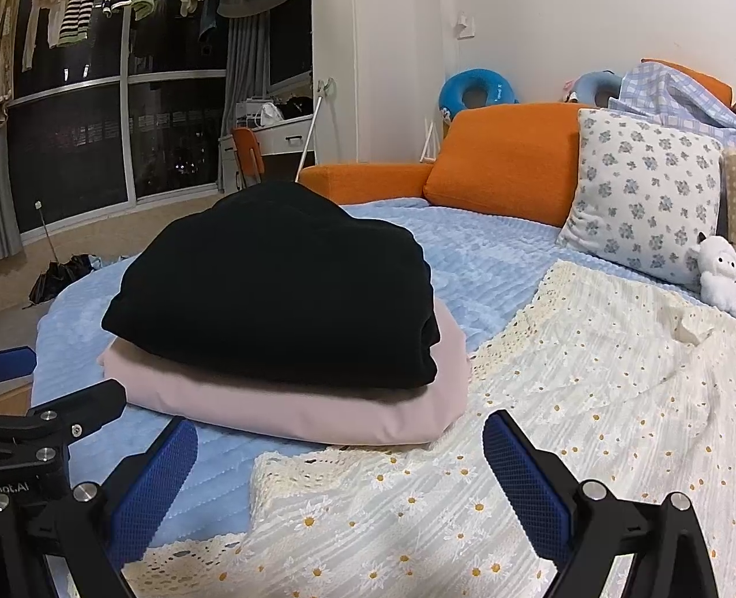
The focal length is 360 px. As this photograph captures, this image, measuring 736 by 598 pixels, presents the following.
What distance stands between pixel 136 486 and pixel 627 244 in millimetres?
861

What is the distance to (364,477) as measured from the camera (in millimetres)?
206

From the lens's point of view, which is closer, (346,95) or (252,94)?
(346,95)

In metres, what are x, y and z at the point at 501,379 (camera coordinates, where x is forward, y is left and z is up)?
(0.303, -0.124, -0.072)

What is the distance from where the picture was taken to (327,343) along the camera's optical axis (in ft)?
0.706

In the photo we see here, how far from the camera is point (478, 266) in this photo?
0.583 m

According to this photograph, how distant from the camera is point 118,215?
183.6cm

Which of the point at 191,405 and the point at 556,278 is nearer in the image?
the point at 191,405

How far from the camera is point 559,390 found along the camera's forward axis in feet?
0.931

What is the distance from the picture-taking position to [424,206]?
3.595 ft

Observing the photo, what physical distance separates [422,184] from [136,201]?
1.979 m

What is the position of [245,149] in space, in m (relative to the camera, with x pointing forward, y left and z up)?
(1.840, 0.698, 0.883)

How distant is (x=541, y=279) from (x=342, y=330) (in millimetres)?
447

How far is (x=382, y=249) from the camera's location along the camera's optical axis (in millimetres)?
269

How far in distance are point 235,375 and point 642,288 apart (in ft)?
2.045

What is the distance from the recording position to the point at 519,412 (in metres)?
0.262

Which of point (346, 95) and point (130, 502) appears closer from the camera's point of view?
point (130, 502)

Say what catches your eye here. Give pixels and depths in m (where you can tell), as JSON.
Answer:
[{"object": "white plush toy", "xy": [720, 277]}, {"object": "blue bedspread", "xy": [480, 265], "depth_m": 0.583}, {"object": "folded pale pink garment", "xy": [296, 406], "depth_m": 0.230}, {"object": "orange headboard cushion", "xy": [503, 161], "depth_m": 0.944}, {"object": "cream daisy-print lace-edged garment", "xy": [457, 536]}, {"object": "folded black garment", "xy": [278, 288], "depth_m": 0.229}]
